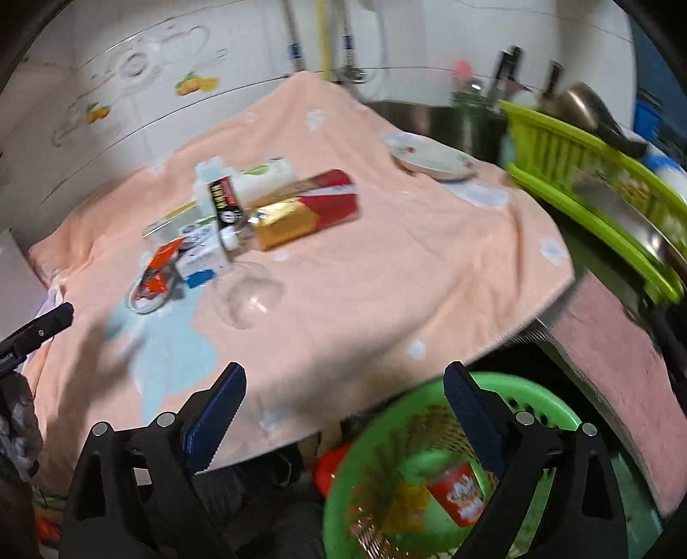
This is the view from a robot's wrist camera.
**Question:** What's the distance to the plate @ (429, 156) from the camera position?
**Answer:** roughly 0.495m

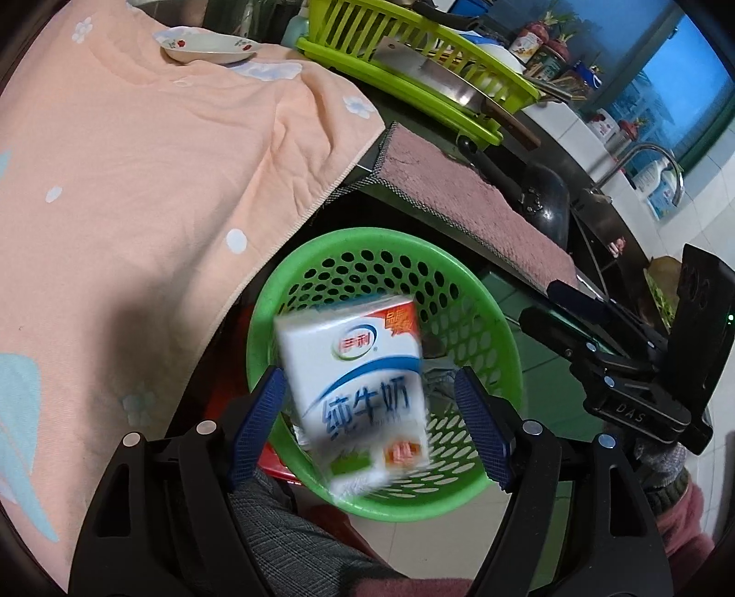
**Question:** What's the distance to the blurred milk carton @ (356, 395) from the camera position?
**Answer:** roughly 0.102m

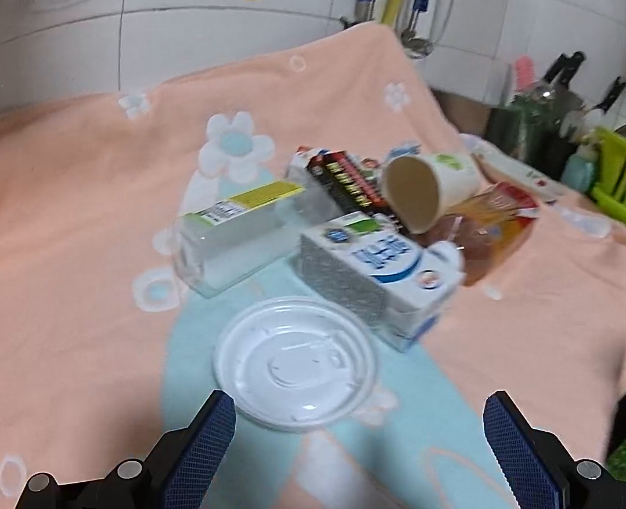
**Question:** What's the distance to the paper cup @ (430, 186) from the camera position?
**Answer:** roughly 0.286m

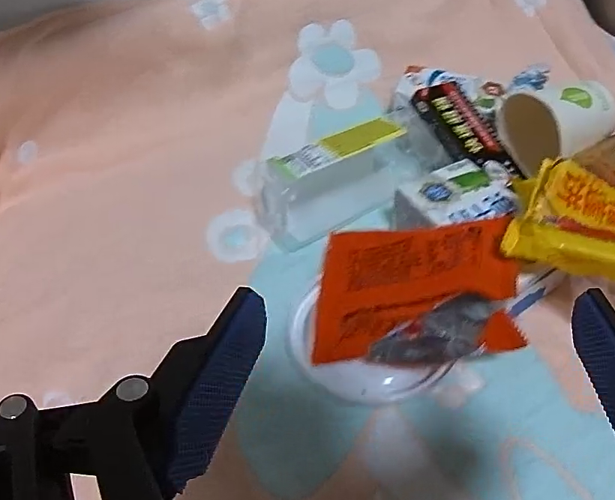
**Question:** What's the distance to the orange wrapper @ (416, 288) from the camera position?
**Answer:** roughly 0.228m

